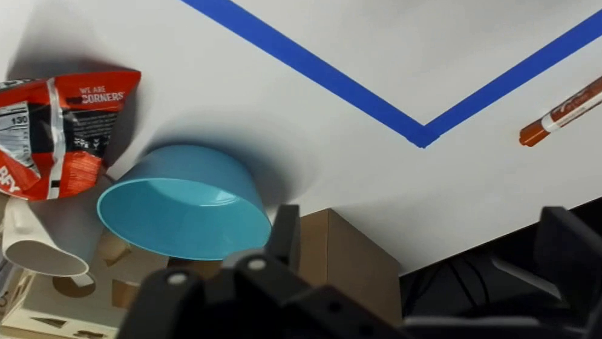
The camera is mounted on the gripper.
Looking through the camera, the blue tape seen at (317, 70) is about 38.1 centimetres away.
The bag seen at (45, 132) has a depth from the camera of 36.9 centimetres.
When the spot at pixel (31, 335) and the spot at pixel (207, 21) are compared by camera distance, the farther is the spot at pixel (31, 335).
